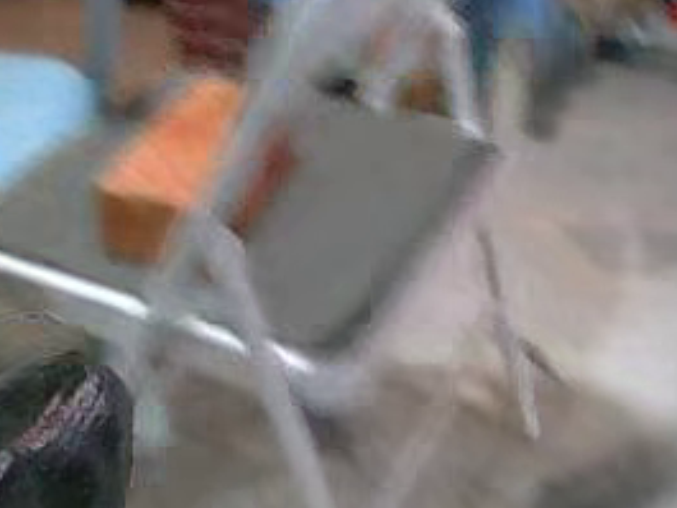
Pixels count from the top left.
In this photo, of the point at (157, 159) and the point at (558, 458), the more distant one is the point at (558, 458).
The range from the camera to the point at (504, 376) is 128.0 centimeters.
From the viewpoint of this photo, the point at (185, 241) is 66.9 centimeters away.
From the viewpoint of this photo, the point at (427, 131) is 97.5 centimeters away.
